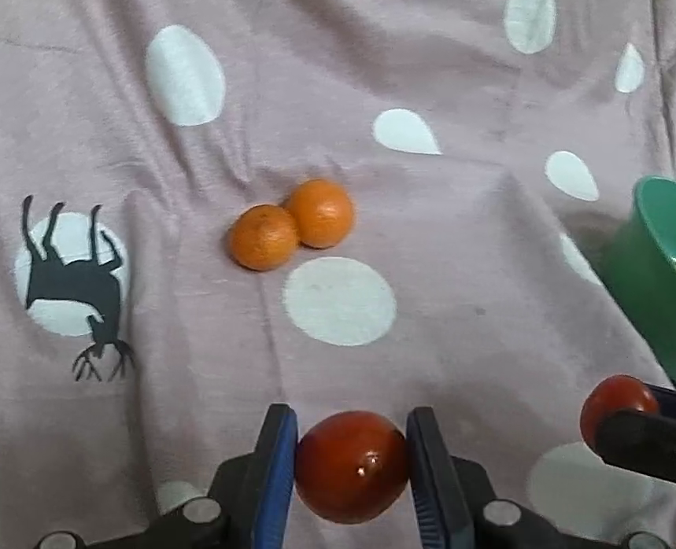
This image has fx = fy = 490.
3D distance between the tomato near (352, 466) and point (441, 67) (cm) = 37.4
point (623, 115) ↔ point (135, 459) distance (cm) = 60.3
